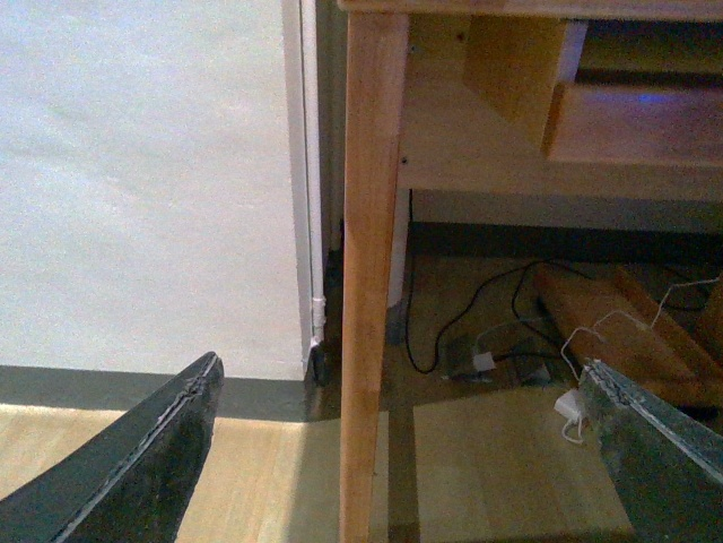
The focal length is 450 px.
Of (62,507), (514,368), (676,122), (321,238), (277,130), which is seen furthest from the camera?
(514,368)

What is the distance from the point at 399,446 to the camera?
0.937m

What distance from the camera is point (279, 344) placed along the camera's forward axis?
807 mm

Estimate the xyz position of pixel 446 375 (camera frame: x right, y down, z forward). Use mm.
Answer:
(215, 243, 1130)

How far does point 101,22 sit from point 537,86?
1.725ft

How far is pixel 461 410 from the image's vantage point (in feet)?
3.391

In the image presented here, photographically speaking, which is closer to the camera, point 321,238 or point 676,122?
point 676,122

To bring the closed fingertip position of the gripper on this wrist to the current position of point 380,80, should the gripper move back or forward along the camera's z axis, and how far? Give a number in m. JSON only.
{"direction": "forward", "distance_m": 0.192}

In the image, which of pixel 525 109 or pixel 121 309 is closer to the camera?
pixel 525 109

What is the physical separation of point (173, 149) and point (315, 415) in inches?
24.55

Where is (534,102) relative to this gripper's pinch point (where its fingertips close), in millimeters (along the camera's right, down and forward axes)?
(110, -141, 205)

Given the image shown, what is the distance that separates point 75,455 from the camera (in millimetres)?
69

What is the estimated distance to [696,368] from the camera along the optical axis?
3.319 ft

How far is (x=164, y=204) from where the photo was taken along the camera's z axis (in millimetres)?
666

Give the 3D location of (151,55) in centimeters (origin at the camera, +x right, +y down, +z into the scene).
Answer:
(-26.2, -27.8, 56.0)

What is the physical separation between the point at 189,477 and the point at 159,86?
613 mm

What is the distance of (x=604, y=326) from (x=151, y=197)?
3.599 ft

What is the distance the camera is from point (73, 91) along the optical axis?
582 millimetres

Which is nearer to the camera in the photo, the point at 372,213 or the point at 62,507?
the point at 62,507

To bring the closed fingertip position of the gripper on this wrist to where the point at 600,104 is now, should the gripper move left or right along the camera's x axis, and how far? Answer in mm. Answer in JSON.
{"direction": "right", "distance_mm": 143}

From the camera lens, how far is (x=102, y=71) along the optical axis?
1.868ft

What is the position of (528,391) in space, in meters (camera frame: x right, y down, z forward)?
(0.407, 0.277, 1.093)

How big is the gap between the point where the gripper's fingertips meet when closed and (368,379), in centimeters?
34.9

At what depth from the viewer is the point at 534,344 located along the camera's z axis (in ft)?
4.006

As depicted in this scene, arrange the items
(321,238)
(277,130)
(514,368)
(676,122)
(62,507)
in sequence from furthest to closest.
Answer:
(514,368)
(321,238)
(277,130)
(676,122)
(62,507)

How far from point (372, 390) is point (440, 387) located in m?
0.685

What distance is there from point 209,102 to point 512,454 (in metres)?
0.856
